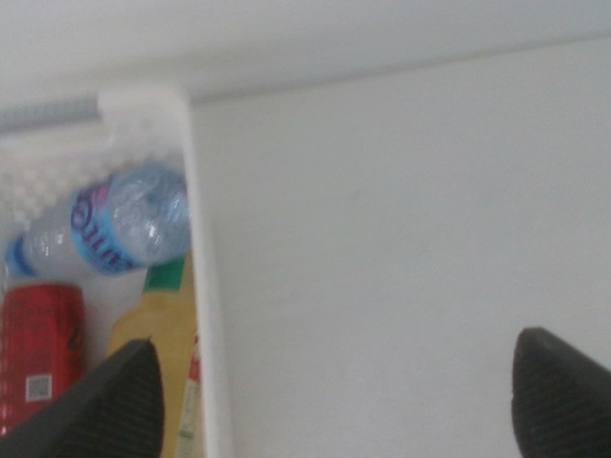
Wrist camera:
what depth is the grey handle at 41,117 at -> 36.4 centimeters
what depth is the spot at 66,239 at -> 42.3 centimeters
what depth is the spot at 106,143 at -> 39.1 centimeters
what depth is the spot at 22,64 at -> 46.0 centimeters
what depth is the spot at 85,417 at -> 8.6 centimeters
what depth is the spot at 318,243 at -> 47.9 centimeters
